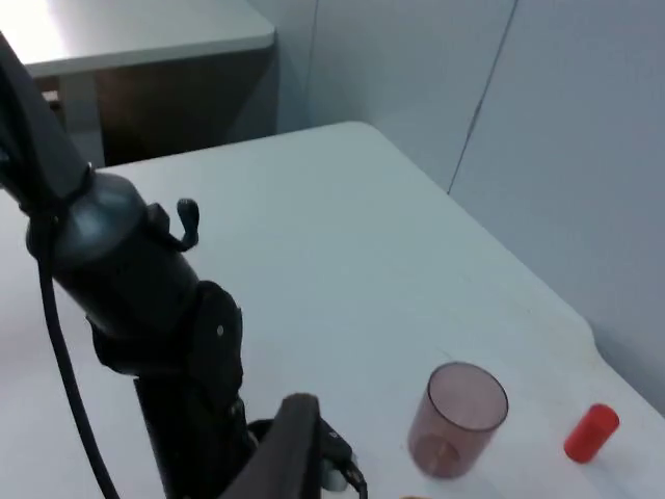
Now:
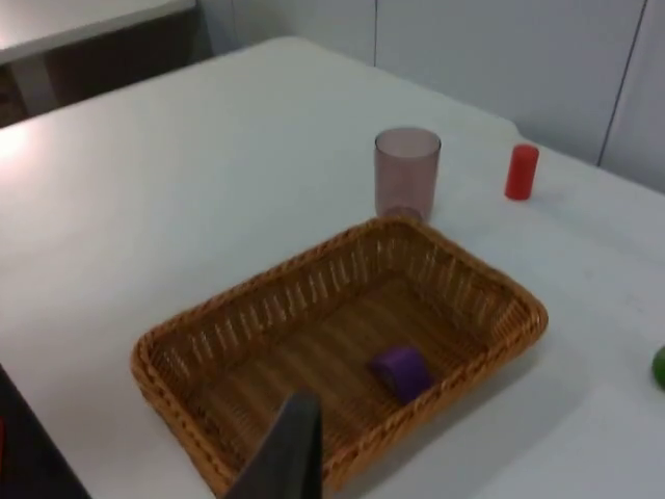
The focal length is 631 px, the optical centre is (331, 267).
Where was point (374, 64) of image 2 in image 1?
[449, 191]
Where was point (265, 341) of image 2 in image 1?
out of view
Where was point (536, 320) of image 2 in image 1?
out of view
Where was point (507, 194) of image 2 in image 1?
[566, 452]
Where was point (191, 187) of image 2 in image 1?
hidden
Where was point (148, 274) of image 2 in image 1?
[124, 472]
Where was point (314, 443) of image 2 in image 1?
on the gripper
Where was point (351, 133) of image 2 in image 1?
[404, 292]
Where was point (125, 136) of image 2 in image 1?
hidden
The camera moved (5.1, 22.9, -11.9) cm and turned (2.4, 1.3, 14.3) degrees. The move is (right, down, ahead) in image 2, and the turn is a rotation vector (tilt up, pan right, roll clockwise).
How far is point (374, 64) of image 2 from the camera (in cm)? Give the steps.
In image 1: (449, 191)
Lens distortion: small
With the camera's turn undone = (449, 191) rotated by (-2.4, -1.3, -14.3) degrees = (415, 193)
Shift in y = 193 - 64 = 129 px
Pixels from centre = 193 - 267 = -74 px
Depth = (focal length * move down - pixels from centre * move ahead) / shift = (631 * 22.9 - (-74) * (-11.9)) / 129 = (14449.9 - 880.6) / 129 = 13569.3 / 129 = 105.2 cm
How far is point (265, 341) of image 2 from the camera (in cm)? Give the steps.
In image 1: out of view, so can't triangulate
Depth ~ 55.9 cm
